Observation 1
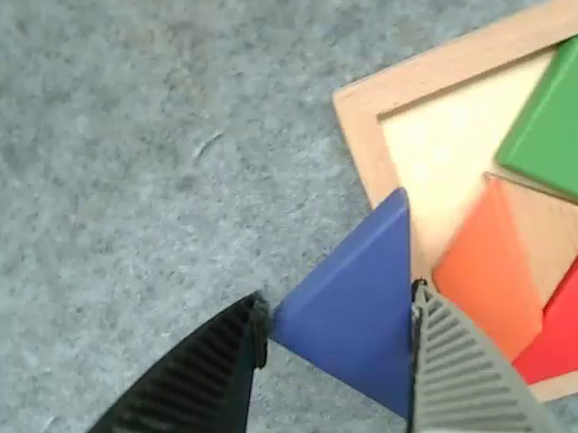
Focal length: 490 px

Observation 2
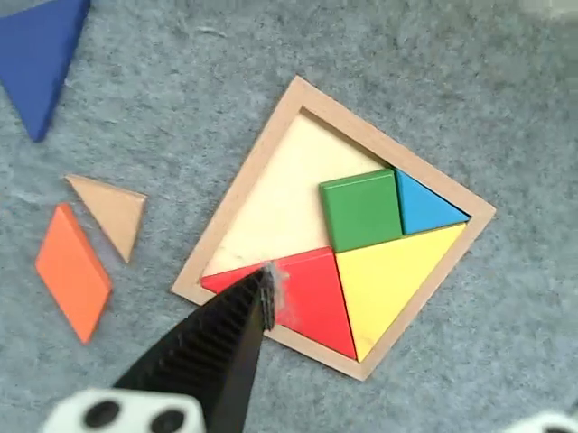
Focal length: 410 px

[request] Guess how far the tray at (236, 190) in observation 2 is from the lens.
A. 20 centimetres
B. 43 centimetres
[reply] A
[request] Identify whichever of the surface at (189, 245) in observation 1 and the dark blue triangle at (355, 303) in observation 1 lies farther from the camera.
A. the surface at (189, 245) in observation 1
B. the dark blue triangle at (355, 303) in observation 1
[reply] A
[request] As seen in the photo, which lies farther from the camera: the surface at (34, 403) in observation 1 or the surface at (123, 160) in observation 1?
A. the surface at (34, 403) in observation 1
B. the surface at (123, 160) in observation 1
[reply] A
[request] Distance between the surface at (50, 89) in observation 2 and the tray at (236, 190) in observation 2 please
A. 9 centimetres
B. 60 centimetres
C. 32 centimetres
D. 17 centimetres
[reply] A
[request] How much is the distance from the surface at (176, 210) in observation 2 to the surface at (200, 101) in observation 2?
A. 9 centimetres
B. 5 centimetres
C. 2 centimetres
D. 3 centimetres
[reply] B
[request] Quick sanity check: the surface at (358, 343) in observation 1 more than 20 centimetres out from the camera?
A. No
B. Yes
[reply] A
